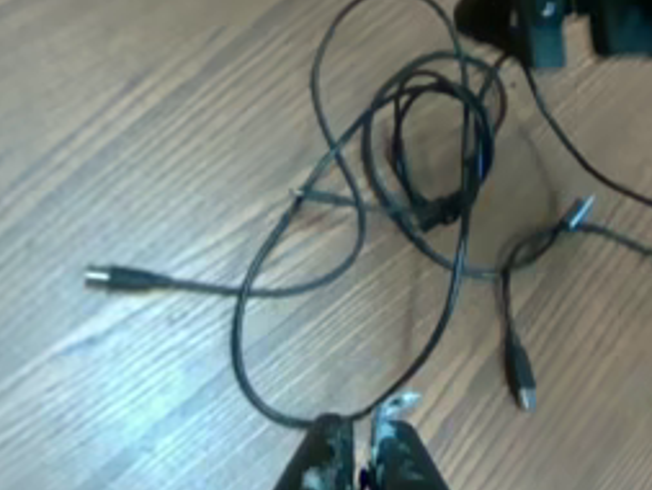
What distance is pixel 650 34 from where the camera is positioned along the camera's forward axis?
1.121ft

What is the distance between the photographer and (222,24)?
1.972 ft

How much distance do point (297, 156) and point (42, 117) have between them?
0.552 ft

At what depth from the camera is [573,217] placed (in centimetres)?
61.0

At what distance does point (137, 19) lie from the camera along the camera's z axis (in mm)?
586

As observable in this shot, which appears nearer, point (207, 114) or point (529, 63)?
point (529, 63)

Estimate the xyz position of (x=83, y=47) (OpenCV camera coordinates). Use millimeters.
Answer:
(-164, -135, 570)

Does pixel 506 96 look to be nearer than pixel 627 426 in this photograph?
No

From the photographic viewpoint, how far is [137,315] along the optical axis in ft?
1.694

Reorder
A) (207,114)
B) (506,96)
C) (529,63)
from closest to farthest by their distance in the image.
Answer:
(529,63)
(207,114)
(506,96)

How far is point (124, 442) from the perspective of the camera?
49.2cm

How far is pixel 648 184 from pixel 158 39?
38.7 cm

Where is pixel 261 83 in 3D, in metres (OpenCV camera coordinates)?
(-0.045, -0.115, 0.592)

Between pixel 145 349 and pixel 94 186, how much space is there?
0.109 meters

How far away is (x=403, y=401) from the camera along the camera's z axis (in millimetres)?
529

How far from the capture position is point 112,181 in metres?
0.542

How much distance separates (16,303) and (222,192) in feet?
0.465

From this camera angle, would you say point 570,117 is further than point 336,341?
Yes

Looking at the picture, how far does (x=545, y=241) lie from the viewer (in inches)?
23.63

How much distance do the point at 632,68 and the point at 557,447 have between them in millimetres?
326

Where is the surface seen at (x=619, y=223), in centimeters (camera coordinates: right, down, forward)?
(22.2, -1.7, 62.3)

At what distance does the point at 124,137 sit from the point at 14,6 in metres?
0.123

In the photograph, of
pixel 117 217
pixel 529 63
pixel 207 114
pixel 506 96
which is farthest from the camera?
pixel 506 96
